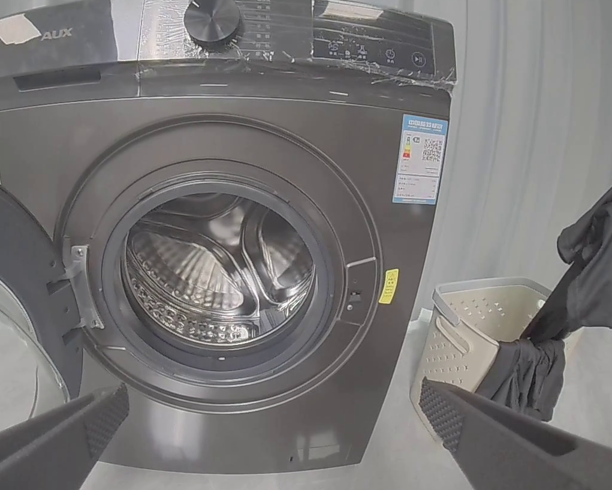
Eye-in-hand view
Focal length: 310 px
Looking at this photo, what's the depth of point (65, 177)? The camera is 30.8 centimeters from point (65, 177).
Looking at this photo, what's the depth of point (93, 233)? The camera is 34.8 centimeters from point (93, 233).
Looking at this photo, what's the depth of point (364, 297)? The camera is 44.6 centimeters from point (364, 297).
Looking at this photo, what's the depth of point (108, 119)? The camera is 29.3 centimeters from point (108, 119).
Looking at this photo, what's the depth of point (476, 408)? The camera is 7.9 centimeters from point (476, 408).
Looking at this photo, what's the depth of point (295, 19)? The camera is 29.2 centimeters from point (295, 19).
